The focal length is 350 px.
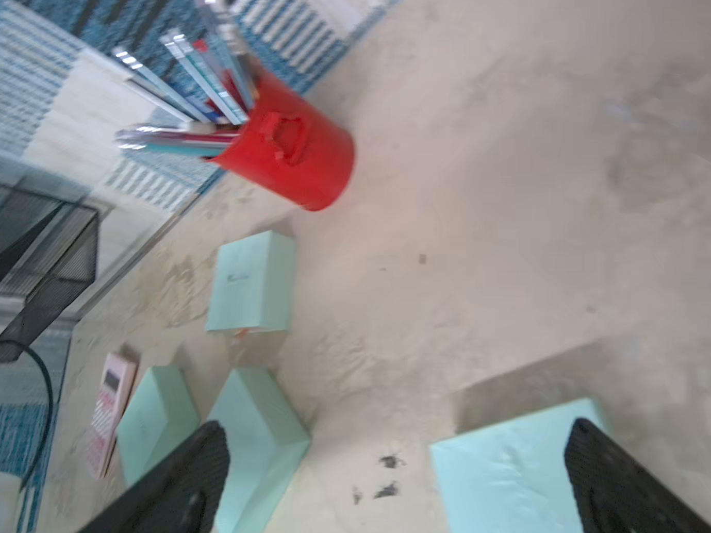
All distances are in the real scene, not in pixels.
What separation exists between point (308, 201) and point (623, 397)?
1.003 feet

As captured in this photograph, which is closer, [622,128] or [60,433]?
[622,128]

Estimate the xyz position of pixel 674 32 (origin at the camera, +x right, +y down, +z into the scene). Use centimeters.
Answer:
(21.6, -14.8, 20.5)

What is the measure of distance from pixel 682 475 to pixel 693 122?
0.187 meters

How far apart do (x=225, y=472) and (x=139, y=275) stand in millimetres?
650

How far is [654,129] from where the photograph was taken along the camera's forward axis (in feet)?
0.662

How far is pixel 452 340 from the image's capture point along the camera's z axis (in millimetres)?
255

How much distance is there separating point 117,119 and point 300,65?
254 mm

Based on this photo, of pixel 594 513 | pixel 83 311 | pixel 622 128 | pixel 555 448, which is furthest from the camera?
pixel 83 311

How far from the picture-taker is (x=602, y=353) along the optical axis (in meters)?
0.190

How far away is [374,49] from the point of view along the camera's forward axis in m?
0.388

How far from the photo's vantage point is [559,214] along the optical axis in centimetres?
23.1

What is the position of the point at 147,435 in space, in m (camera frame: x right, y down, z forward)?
(-0.233, 0.178, 0.433)

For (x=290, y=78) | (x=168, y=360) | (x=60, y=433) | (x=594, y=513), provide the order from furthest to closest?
(x=60, y=433), (x=168, y=360), (x=290, y=78), (x=594, y=513)

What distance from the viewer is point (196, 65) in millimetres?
305

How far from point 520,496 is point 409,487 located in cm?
9.2

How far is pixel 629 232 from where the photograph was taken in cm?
20.0

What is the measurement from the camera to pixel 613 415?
0.181m

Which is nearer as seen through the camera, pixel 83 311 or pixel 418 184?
pixel 418 184

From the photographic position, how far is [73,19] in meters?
0.384

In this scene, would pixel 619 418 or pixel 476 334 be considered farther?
pixel 476 334

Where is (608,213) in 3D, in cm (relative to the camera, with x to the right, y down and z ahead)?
(16.7, -3.3, 21.0)

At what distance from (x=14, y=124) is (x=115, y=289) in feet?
1.041
